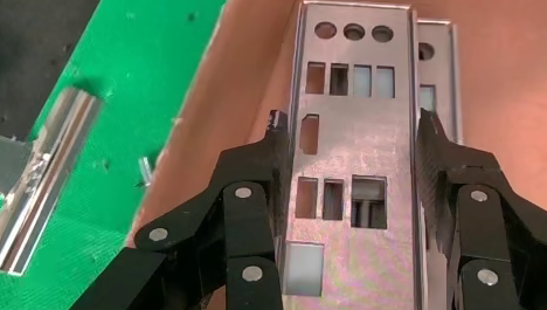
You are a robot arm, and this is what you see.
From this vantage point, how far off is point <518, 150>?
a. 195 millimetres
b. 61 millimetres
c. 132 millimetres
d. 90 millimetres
a
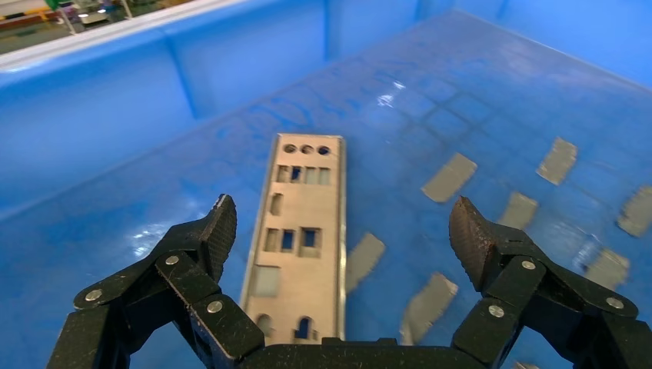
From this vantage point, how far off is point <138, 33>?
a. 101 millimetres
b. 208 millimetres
b
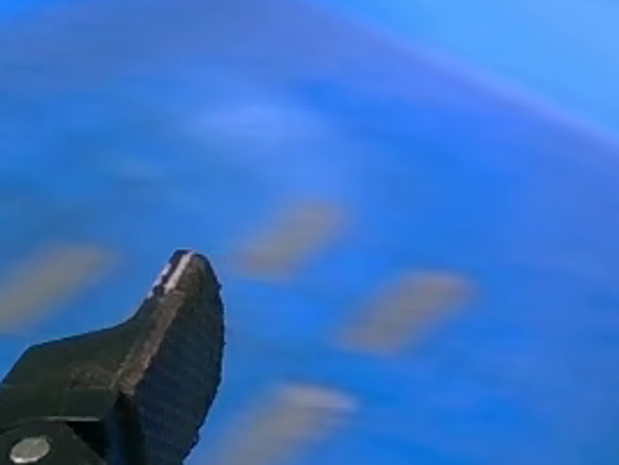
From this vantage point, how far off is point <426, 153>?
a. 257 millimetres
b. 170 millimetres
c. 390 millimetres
c
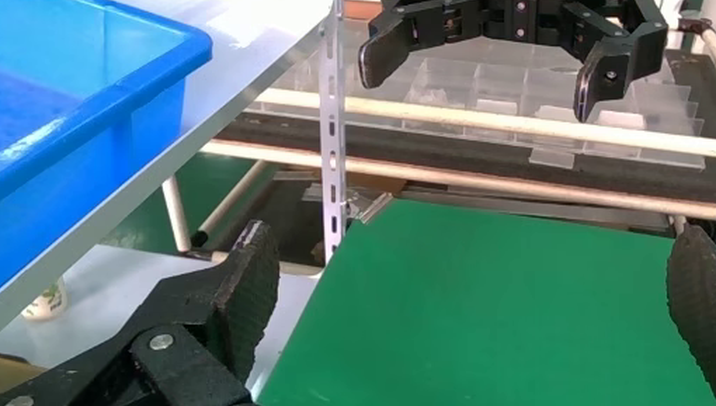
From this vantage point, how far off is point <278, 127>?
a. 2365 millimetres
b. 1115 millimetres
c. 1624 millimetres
b
